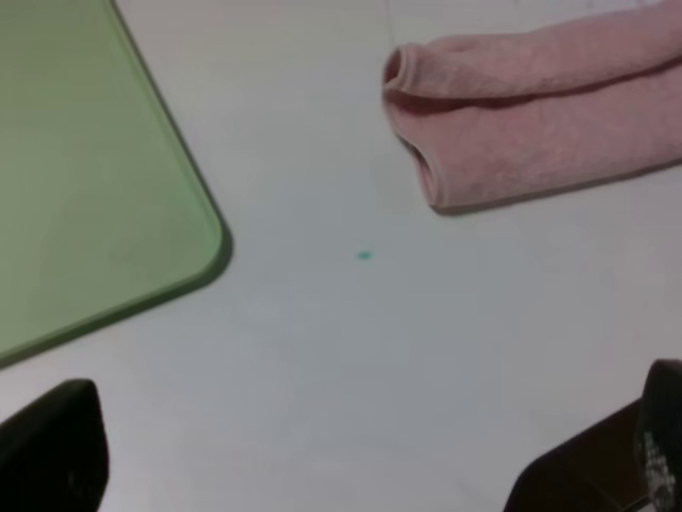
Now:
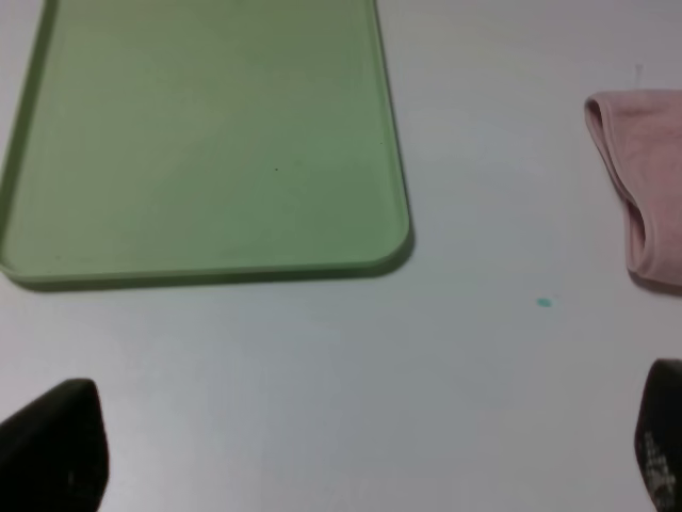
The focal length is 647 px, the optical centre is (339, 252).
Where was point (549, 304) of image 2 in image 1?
[370, 258]
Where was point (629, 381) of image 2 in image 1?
[453, 304]
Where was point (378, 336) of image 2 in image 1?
[227, 344]
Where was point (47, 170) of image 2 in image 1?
out of view
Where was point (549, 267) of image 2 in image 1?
[361, 223]
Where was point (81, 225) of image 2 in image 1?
out of view
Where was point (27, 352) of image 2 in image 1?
out of view
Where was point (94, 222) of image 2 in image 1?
out of view
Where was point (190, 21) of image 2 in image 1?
out of view
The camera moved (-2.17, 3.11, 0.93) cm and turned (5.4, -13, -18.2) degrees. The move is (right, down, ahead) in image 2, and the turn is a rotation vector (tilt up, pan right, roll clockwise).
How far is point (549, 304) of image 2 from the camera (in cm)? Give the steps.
Same point in image 1: (370, 258)
Lens distortion: small
With the camera's turn undone = (370, 258) rotated by (-5.4, 13, 18.2) degrees = (506, 354)
Disparity in y = 354 − 304 = 50 px
Pixels from centre = 354 − 252 = 102 px
Depth = (focal length × move down − pixels from centre × move ahead) / disparity = (647 × 3.11 − 102 × 0.93) / 50 = (2012.17 − 94.86) / 50 = 1917.31 / 50 = 38.3 cm
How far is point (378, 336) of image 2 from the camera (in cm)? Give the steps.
Same point in image 1: (227, 344)
Lens distortion: small
With the camera's turn undone = (227, 344) rotated by (-5.4, 13, 18.2) degrees = (339, 388)
Disparity in y = 388 − 336 = 52 px
Pixels from centre = 388 − 252 = 136 px
Depth = (focal length × move down − pixels from centre × move ahead) / disparity = (647 × 3.11 − 136 × 0.93) / 52 = (2012.17 − 126.48) / 52 = 1885.69 / 52 = 36.3 cm
